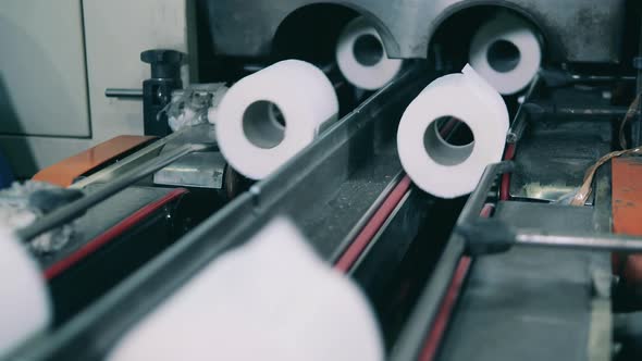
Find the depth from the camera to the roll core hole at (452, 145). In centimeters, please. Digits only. 110.0
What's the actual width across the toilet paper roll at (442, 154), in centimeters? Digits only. 9.6
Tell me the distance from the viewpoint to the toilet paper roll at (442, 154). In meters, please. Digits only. 1.023
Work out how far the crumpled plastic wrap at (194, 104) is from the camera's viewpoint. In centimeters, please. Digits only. 114.0
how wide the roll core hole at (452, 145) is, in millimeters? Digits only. 46
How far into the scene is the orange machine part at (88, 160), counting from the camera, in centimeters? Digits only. 104.1
